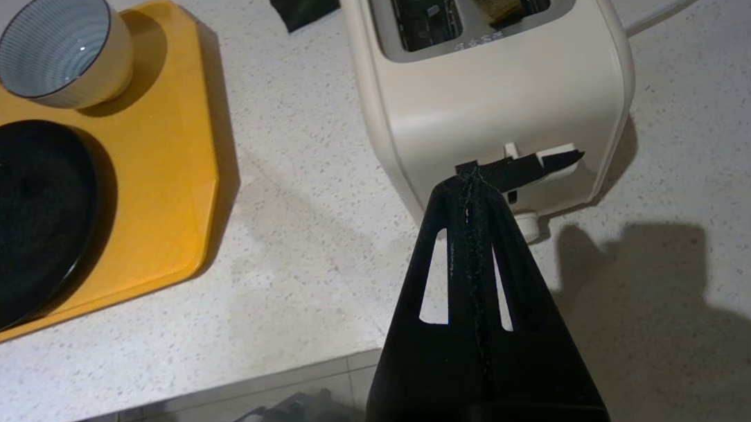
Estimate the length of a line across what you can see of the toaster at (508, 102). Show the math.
True size ~ 12.2 cm
Edges: (361, 102), (630, 102)
Apparent size = 630 - 361 = 269 px
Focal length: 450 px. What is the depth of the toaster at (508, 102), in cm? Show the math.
Depth = focal length * true size / apparent size = 450 * 12.2 / 269 = 20.4 cm
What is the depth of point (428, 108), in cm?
20.0
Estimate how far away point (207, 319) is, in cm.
37.1
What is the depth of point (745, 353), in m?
0.300
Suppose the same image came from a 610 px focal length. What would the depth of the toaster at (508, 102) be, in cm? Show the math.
Depth = focal length * true size / apparent size = 610 * 12.2 / 269 = 27.7 cm
